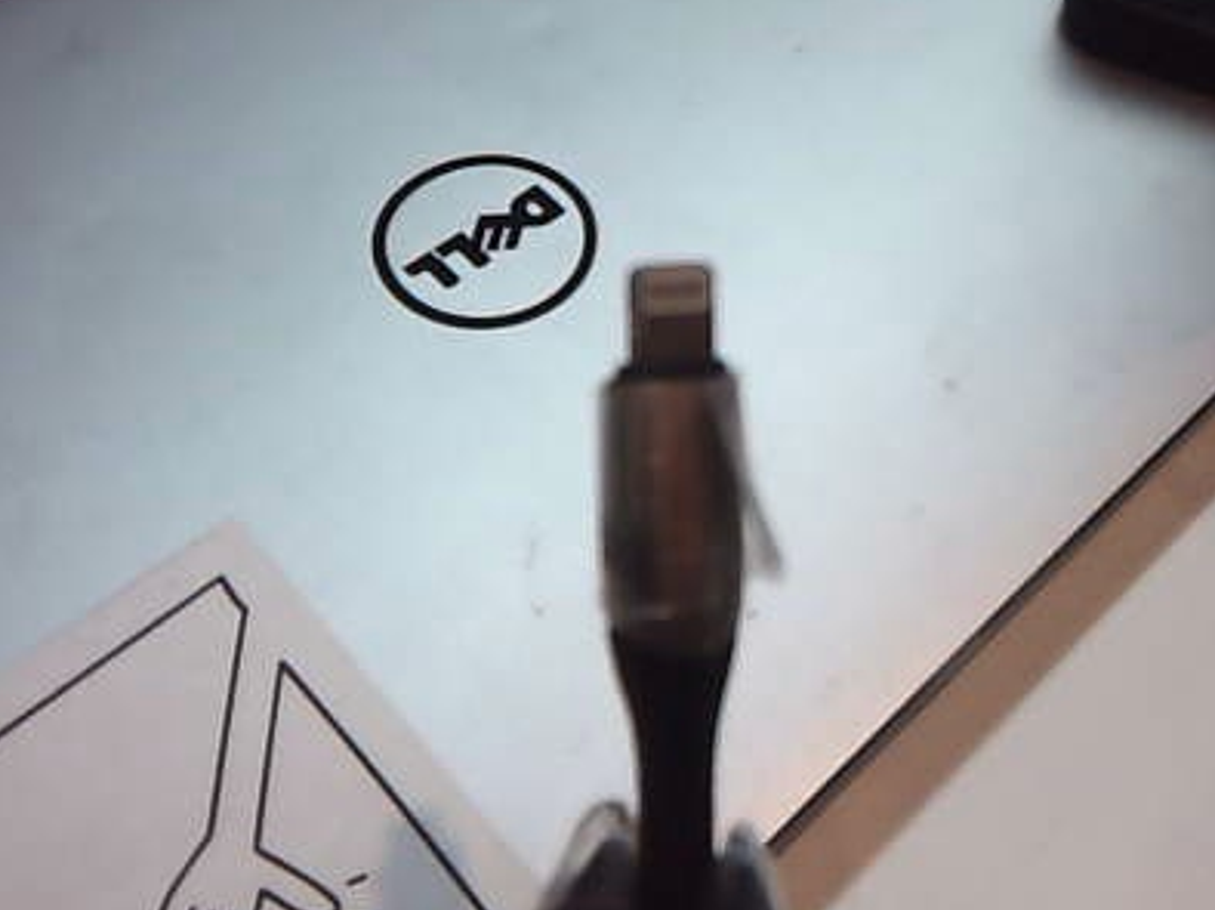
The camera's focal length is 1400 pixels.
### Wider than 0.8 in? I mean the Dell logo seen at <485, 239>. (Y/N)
Y

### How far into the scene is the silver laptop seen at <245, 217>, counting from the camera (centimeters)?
25.6 cm

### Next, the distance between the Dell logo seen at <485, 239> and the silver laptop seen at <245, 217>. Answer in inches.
1.7 in

